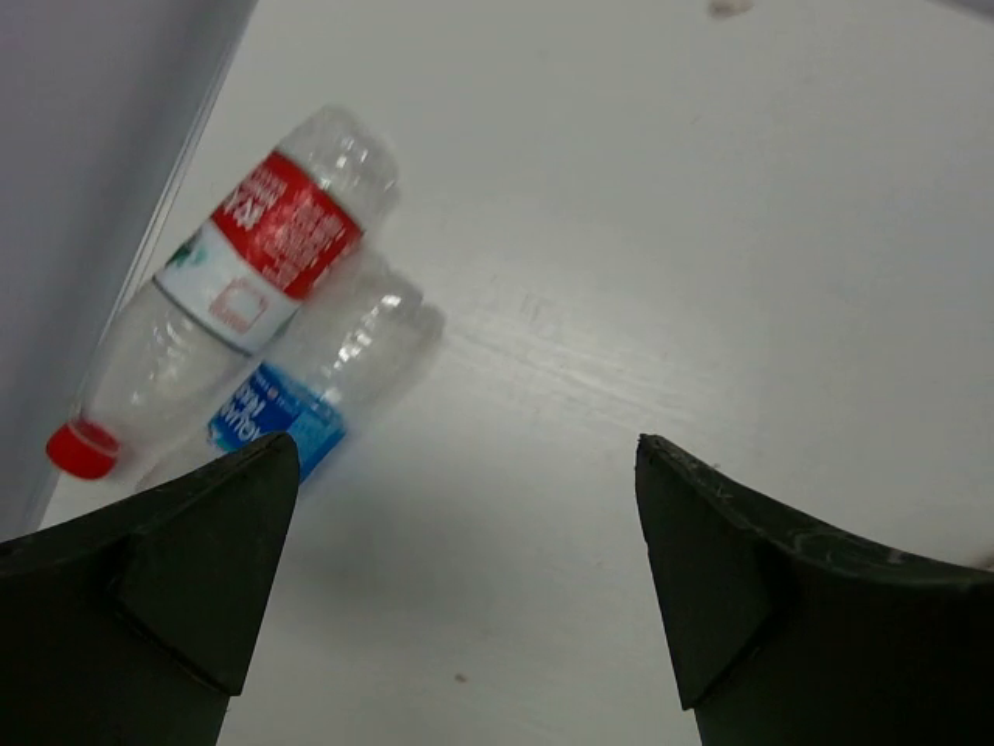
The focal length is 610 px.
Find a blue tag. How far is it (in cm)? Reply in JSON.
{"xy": [271, 403], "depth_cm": 28.8}
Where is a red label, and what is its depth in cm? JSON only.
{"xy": [288, 229], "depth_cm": 29.5}
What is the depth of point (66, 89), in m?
0.303
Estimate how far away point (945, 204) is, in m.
0.373
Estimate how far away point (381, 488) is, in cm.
34.7
